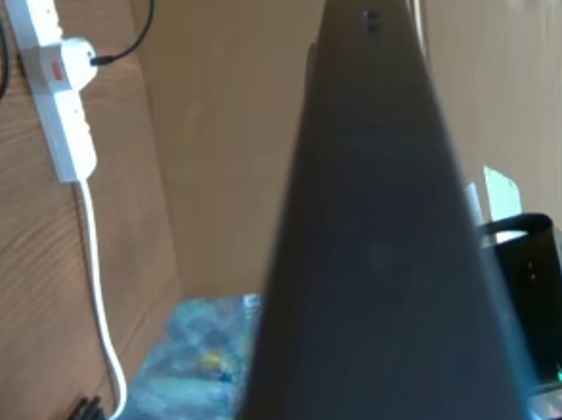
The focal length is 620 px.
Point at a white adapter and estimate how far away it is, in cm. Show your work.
Location: (54, 56)
Endpoints: (32, 89), (96, 69)
Size in pixels = √((96 - 32)² + (89 - 69)²) = 67 px
True size ≈ 6.7 cm
Depth = focal length × true size / size in pixels = 620 × 6.7 / 67 = 62.0 cm
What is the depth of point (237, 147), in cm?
103.4
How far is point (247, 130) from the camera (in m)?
1.03
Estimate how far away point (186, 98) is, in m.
1.02
